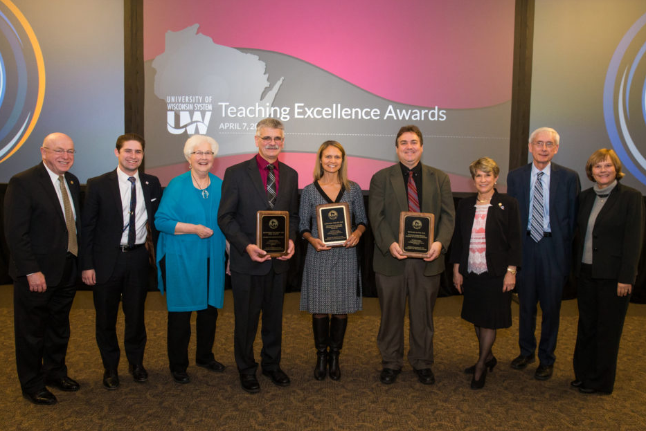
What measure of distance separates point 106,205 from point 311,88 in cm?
332

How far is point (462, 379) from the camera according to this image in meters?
3.40

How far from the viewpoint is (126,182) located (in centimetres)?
313

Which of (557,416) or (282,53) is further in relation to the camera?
(282,53)

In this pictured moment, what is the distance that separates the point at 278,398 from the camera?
304 cm

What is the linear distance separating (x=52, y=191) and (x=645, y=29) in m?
6.98

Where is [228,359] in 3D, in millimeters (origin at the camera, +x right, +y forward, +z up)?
(-793, 3759, -1203)

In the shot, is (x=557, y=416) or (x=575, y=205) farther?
(x=575, y=205)

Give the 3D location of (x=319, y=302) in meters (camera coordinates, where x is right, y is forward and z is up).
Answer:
(-0.03, 3.21, -0.62)

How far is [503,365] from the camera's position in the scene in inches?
146

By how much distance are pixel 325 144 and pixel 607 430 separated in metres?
2.50

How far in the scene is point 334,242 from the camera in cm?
312

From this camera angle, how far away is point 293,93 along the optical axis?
18.6 ft

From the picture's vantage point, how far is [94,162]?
5790 millimetres

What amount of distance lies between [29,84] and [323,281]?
4.93 meters

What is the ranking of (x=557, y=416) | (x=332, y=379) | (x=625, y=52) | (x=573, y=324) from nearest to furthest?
(x=557, y=416) < (x=332, y=379) < (x=573, y=324) < (x=625, y=52)

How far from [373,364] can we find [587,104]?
179 inches

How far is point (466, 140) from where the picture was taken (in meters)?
5.75

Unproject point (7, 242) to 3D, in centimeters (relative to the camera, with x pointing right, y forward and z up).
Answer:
(-191, 273, -16)

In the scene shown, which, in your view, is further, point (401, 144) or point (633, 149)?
point (633, 149)

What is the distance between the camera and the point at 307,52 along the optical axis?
5.66m

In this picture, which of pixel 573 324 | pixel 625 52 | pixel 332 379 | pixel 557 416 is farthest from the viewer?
pixel 625 52

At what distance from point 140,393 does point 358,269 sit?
1742 millimetres
